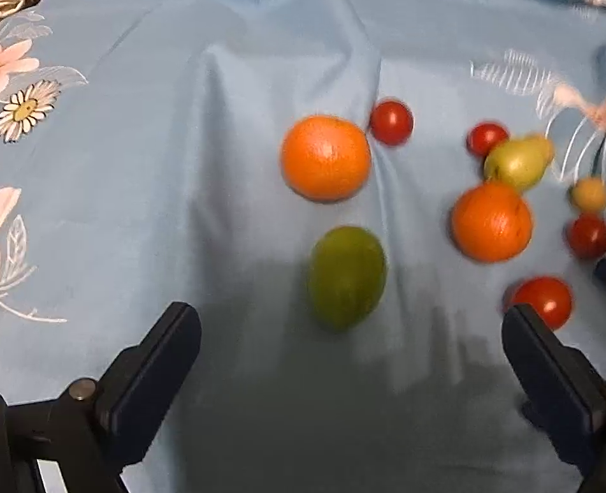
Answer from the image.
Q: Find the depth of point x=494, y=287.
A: 179 mm
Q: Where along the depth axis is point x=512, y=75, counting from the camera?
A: 256 mm
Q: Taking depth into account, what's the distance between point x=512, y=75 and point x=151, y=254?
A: 285 mm
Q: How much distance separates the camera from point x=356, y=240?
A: 155 mm
